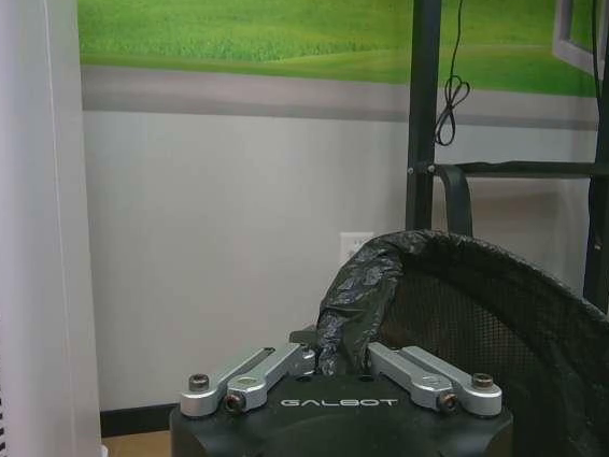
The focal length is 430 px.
Less than 400mm between the lens and the point at (149, 72)?
a) Yes
b) No
b
If I'm looking through this camera, how far away is the point at (456, 215)?
a) 1218mm
b) 754mm
b
Tell me if the point at (323, 232) is nearer to the camera than 700mm.
a) Yes
b) No
b
Can you tell how far the point at (489, 79) is from the camera?
a) 637mm
b) 1041mm
b
i need the depth for the point at (11, 8)
a) 139mm
b) 594mm
c) 225mm
d) 366mm
d
Does the point at (121, 147) sit beyond the 400mm mark from the camera?
a) No
b) Yes
b
I want to know how far the point at (390, 55) is from the camera.
a) 973mm
b) 213mm
c) 455mm
d) 2079mm
a
